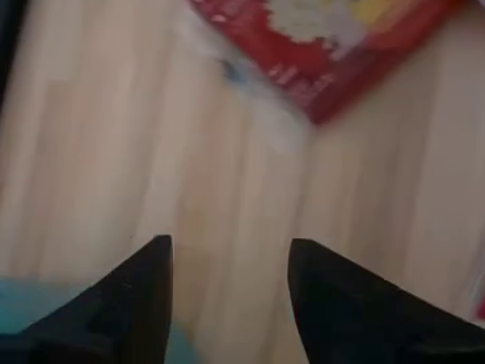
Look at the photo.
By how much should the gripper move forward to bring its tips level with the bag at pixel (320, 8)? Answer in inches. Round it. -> 5 inches
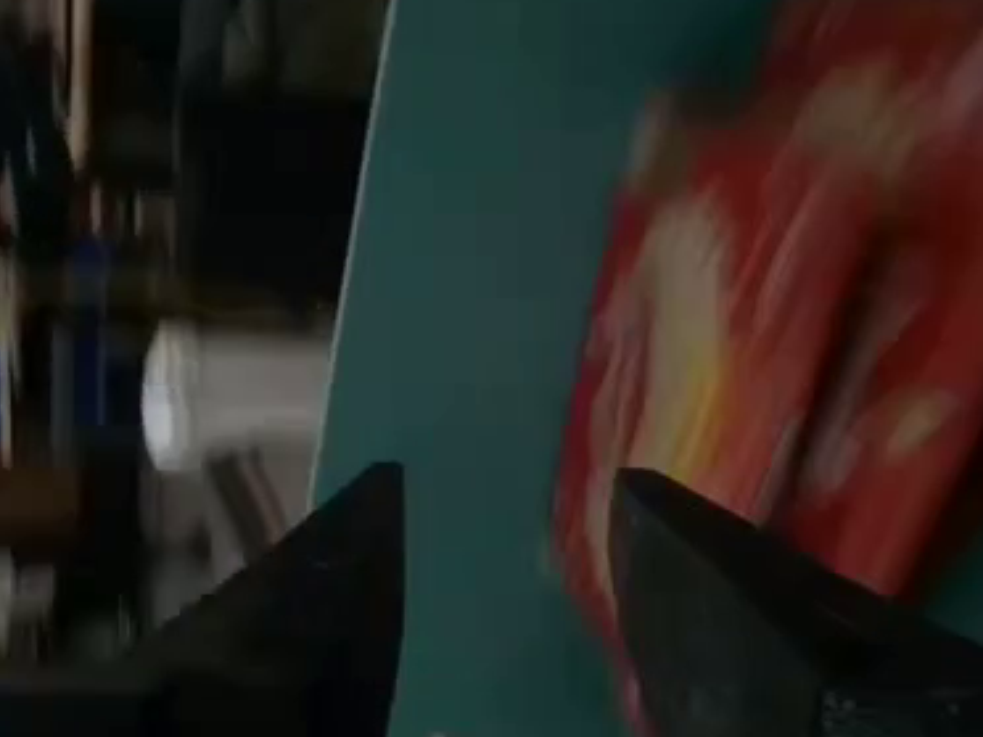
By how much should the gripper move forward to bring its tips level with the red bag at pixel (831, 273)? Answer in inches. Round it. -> 3 inches
